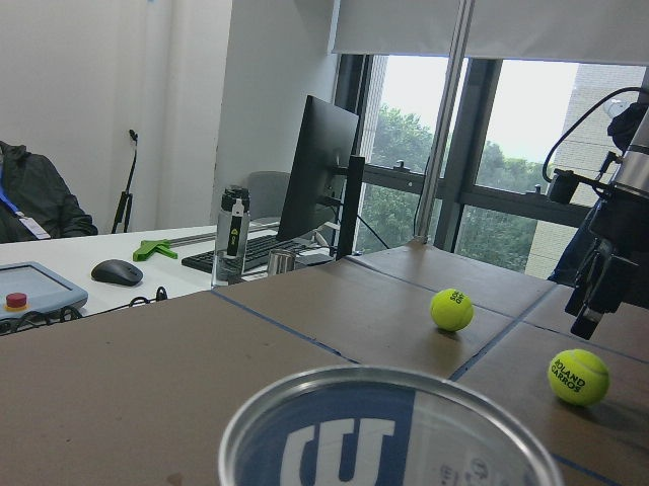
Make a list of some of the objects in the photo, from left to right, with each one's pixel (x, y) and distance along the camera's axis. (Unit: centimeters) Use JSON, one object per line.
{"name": "black computer mouse", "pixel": [119, 271], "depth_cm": 101.8}
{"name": "green plastic tool", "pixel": [147, 248], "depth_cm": 124.2}
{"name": "clear bottle", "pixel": [232, 227], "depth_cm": 102.0}
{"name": "black keyboard", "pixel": [259, 248], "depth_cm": 141.6}
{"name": "metal cup", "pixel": [280, 260], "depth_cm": 98.9}
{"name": "black computer monitor", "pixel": [325, 177], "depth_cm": 120.8}
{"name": "yellow tennis ball", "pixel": [450, 309], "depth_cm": 73.8}
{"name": "yellow tennis ball", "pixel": [578, 377], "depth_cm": 56.5}

